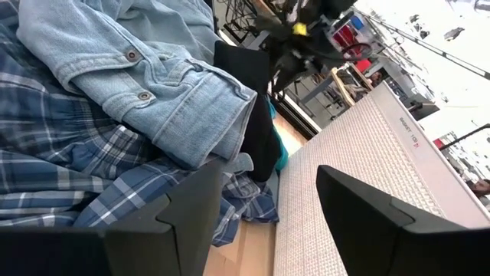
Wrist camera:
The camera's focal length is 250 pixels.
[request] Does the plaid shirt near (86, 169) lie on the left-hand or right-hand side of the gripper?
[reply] left
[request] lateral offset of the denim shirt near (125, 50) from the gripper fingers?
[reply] left 10.2 centimeters
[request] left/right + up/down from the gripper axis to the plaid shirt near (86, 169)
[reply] left 11.4 centimeters, then down 2.1 centimeters
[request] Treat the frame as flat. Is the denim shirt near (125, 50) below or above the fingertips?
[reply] above
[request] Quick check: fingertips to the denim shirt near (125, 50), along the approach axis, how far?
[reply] 10.3 centimeters
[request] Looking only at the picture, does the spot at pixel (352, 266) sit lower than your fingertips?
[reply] yes
